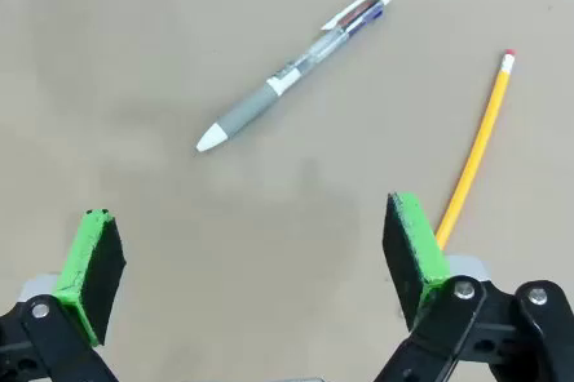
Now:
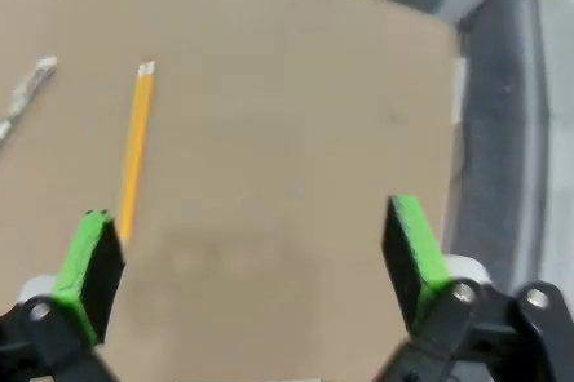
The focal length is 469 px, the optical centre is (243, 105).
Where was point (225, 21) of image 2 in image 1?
out of view
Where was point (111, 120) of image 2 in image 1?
[447, 123]
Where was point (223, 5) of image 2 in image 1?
out of view
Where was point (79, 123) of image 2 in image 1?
[405, 111]
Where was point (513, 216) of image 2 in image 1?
hidden
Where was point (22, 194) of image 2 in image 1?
[291, 197]
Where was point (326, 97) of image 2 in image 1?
out of view
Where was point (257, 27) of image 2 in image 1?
out of view
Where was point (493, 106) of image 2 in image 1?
out of view
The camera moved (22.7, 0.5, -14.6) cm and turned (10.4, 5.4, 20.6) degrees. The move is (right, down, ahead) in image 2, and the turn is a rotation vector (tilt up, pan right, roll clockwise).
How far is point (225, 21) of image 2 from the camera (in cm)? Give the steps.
In image 1: out of view, so can't triangulate
Depth by eye ≈ 47.7 cm
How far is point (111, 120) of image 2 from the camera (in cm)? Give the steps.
In image 1: (447, 123)
Lens distortion: too large to triangulate
Depth by eye ≈ 42.3 cm
